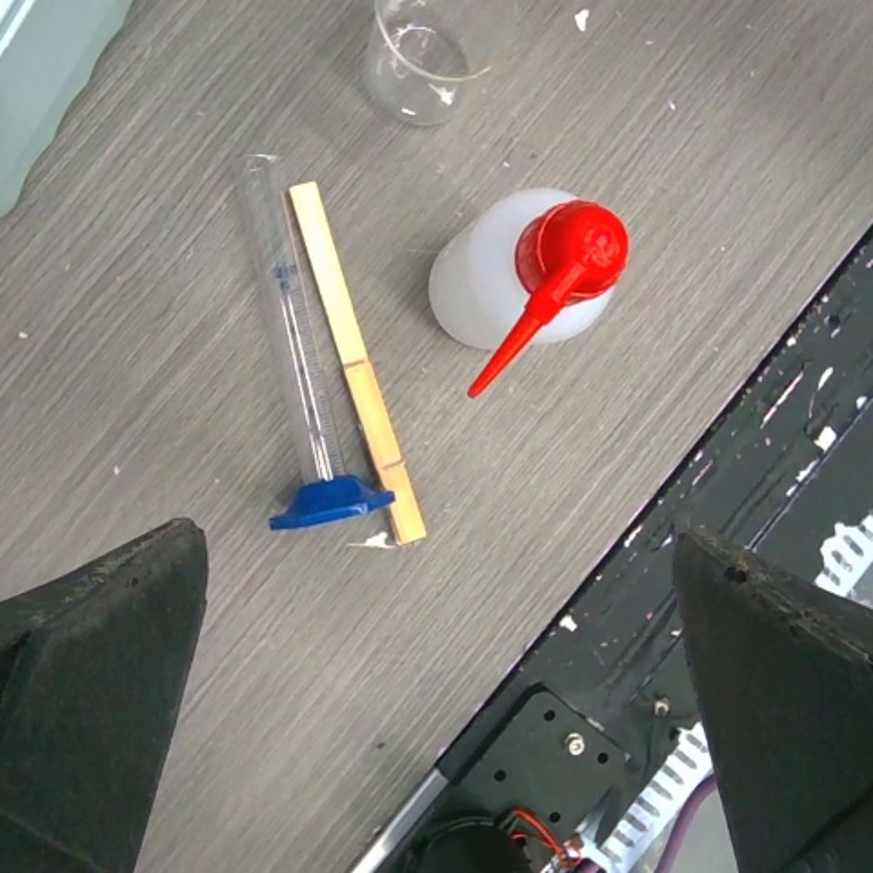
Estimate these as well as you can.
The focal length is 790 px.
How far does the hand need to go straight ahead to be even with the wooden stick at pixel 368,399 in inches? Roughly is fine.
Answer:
7 inches
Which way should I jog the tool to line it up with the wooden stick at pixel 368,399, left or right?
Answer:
left
